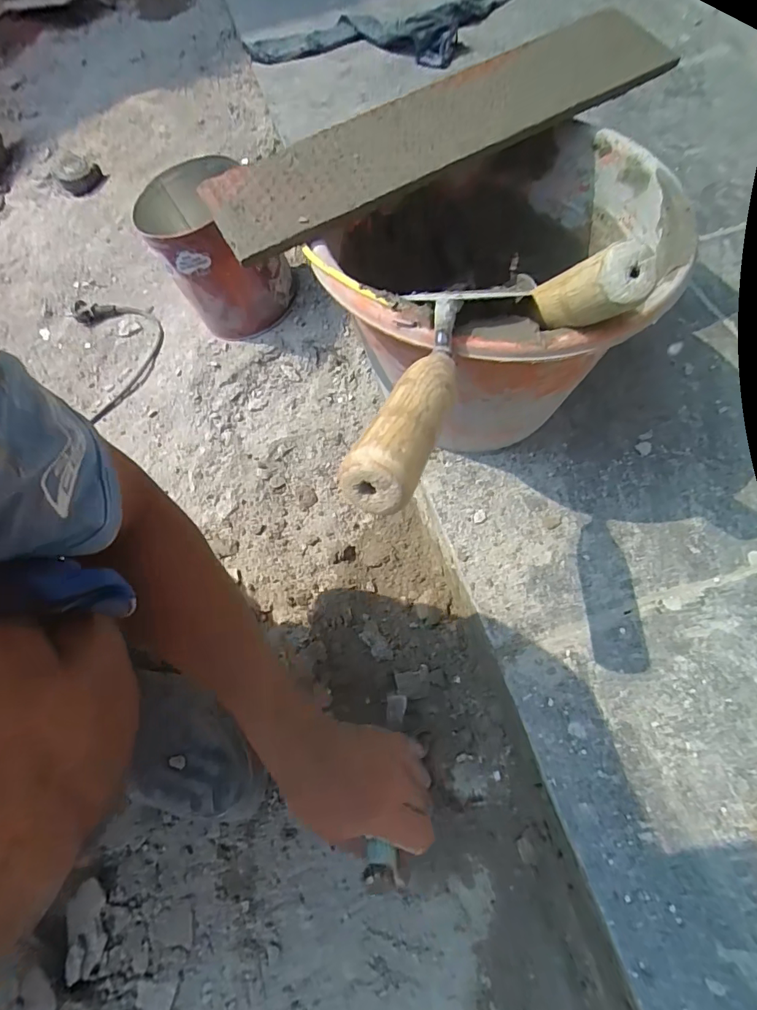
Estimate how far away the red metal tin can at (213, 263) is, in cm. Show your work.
Edge pixels: (169, 167), (255, 336)
Actual span ~ 25.1 cm
Span in the image = sqrt((255 - 169)**2 + (336 - 167)**2) = 190 px
Focal length ~ 470 px
Depth = focal length * actual span / span in the image = 470 * 25.1 / 190 = 62.1 cm
